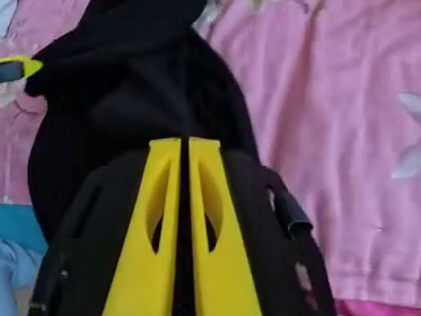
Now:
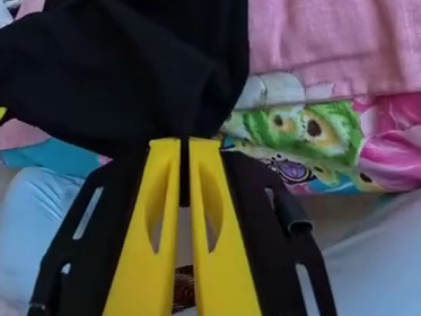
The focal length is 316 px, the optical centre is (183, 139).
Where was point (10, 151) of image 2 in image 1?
out of view
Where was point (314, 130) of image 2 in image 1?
hidden
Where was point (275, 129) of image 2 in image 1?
hidden
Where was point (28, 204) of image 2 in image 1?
out of view
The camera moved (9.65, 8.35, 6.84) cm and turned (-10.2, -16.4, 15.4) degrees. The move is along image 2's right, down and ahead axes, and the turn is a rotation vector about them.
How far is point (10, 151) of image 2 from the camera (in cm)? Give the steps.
Same point in image 1: out of view, so can't triangulate
Depth ≈ 79.8 cm
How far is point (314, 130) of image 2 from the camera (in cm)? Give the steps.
Same point in image 1: hidden, so can't triangulate
Depth ≈ 22.6 cm
